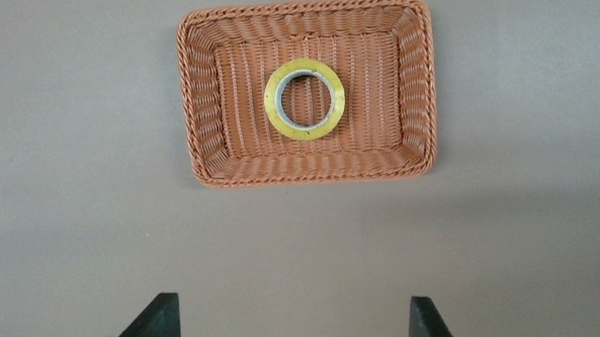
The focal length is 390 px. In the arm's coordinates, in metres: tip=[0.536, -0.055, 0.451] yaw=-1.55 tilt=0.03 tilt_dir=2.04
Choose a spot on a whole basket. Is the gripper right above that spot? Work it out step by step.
Whole basket: at (306, 170)
Where the gripper would land: (321, 184)
Error right in the image ≈ -0.023 m
Error up in the image ≈ 0.018 m
Image right, in the arm's axes = (cos(yaw), sin(yaw)) = (cos(-1.55), sin(-1.55)) = (0.021, -1.000)
Image up, in the arm's axes = (-sin(yaw), cos(yaw)) = (1.000, 0.021)
Move = error right × image right + error up × image up = -0.023 × (0.021, -1.000) + 0.018 × (1.000, 0.021) = (0.018, 0.023) m
New position = tip + move = (0.536, -0.055) + (0.018, 0.023) = (0.554, -0.032) m
Distance to move = √(0.018² + 0.023²) = 0.029 m
Lined up (within 0.02 m)? 0.029 ≥ 0.02, so no
